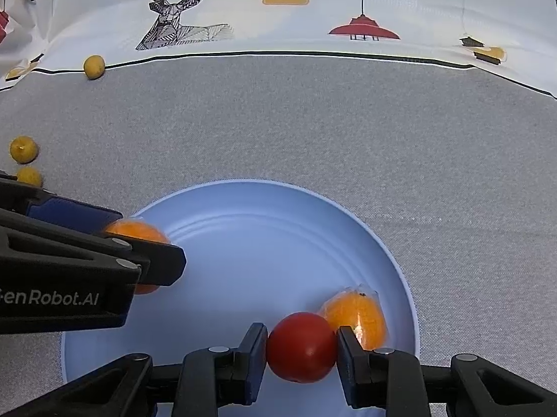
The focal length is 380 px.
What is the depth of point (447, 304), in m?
0.221
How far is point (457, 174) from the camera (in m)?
0.273
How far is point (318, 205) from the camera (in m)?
0.231
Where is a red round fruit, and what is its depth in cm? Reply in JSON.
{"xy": [301, 347], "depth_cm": 13.0}
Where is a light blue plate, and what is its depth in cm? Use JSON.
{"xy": [270, 250], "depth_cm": 23.4}
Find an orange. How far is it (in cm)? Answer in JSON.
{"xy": [351, 309], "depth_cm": 18.2}
